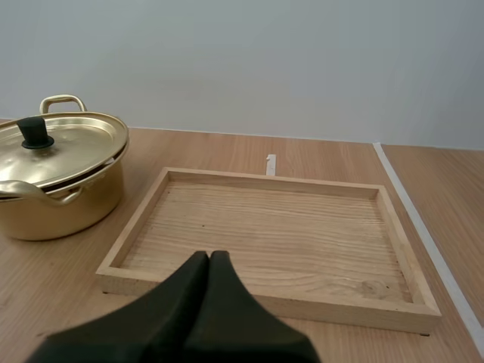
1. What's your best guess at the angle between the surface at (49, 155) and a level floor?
6°
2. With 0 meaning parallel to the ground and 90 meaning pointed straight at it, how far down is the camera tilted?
35°
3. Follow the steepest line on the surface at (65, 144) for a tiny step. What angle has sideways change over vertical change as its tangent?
84°
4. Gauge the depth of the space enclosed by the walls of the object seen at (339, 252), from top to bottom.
0.016 meters
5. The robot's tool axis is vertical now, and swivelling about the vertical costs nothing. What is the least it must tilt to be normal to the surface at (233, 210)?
0°
